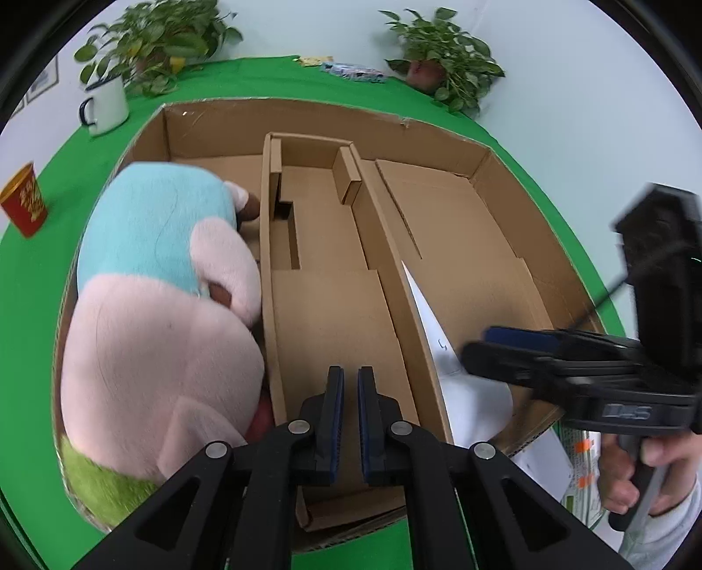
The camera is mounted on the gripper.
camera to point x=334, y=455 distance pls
approximately 7.0 centimetres
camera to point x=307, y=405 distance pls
approximately 9.7 centimetres
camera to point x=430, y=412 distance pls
approximately 12.7 centimetres
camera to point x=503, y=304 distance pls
approximately 25.6 centimetres
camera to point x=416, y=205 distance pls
approximately 29.1 centimetres
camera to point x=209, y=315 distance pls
approximately 8.8 centimetres
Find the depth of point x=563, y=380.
approximately 9.0 centimetres
